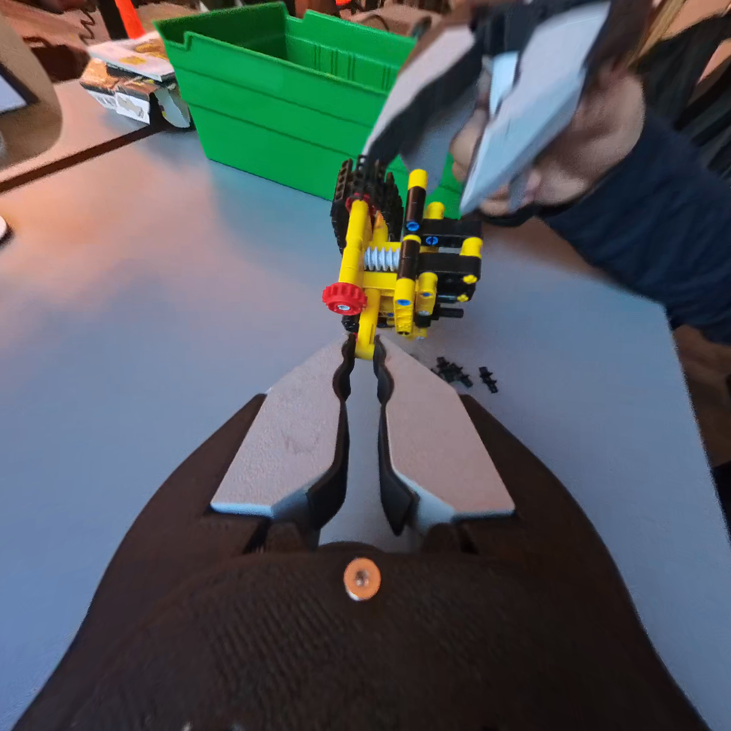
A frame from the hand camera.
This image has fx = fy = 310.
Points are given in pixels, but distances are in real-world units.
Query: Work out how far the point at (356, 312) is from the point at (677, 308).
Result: 359 mm
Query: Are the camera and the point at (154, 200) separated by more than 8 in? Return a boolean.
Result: true
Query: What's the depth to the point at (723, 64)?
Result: 798 mm
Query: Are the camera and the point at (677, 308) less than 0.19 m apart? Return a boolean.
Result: false
